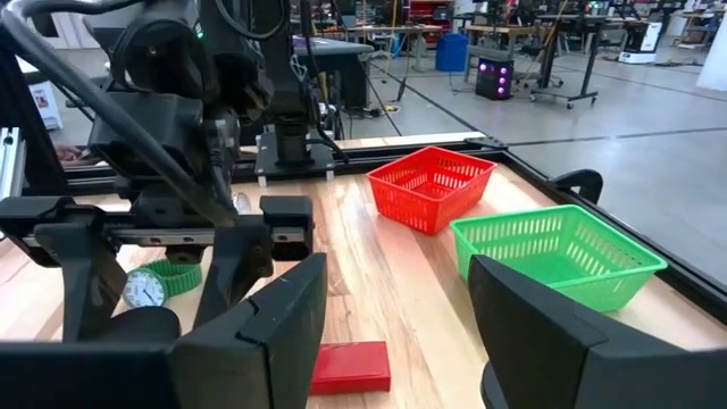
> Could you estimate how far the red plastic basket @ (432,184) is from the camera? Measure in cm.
Along the camera's viewing axis, the red plastic basket @ (432,184) is 57.4 cm out.
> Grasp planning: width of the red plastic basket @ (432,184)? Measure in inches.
The physical width of the red plastic basket @ (432,184) comes out to 6.1 in.
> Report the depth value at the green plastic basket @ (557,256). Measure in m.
In this image, the depth of the green plastic basket @ (557,256) is roughly 0.408 m.
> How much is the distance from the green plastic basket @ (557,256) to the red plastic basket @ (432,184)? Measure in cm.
The distance from the green plastic basket @ (557,256) to the red plastic basket @ (432,184) is 21.7 cm.
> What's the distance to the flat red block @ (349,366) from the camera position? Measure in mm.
Measured from the camera, the flat red block @ (349,366) is 272 mm away.
